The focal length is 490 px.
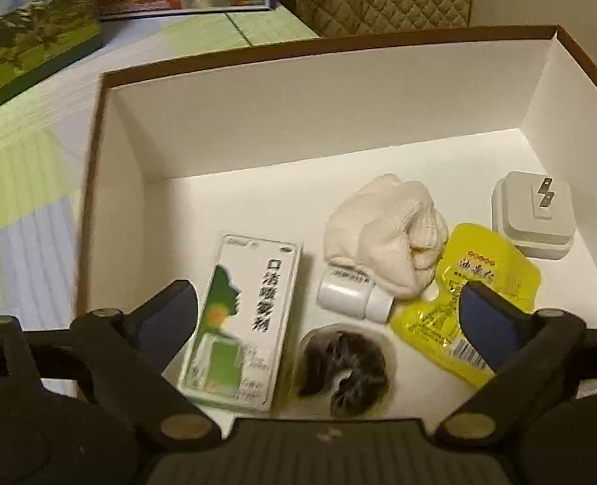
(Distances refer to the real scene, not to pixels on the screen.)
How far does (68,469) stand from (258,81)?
293 mm

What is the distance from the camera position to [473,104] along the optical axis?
0.37 meters

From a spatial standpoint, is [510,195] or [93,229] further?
[510,195]

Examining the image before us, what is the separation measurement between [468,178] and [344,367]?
7.87 inches

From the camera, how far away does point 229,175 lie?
383 millimetres

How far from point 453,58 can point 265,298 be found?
0.706ft

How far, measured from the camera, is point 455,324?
0.985 feet

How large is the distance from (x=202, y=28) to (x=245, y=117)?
22.3cm

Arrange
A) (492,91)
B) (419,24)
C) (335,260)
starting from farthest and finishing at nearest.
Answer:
1. (419,24)
2. (492,91)
3. (335,260)

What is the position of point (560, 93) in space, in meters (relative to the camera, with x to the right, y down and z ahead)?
(0.209, -0.113, 0.331)

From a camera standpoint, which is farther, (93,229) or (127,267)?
(127,267)

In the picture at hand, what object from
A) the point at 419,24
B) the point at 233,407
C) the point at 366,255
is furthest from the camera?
the point at 419,24

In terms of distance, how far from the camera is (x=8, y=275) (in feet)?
1.11

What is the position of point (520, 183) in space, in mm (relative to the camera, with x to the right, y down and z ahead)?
(168, -41, 338)

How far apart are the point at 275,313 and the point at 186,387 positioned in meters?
0.07

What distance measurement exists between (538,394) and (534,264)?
29.9 cm

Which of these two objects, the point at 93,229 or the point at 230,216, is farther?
the point at 230,216

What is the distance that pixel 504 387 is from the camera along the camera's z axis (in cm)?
7.2

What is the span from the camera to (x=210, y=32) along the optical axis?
1.602 ft

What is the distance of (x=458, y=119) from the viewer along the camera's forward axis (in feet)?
1.25

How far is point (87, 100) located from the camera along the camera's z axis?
436mm

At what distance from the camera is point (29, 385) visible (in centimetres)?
6.8

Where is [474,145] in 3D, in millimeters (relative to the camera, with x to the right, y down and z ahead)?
(153, -82, 396)
